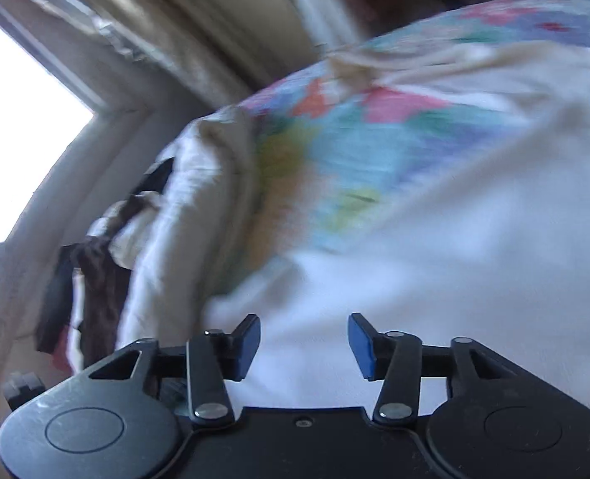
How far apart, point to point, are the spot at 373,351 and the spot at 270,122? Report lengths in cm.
About 56cm.
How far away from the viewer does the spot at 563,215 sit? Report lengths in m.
About 0.15m.
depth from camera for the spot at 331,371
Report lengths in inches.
About 8in.
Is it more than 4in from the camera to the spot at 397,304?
Yes.
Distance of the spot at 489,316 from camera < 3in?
No.
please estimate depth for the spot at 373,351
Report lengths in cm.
About 9cm.
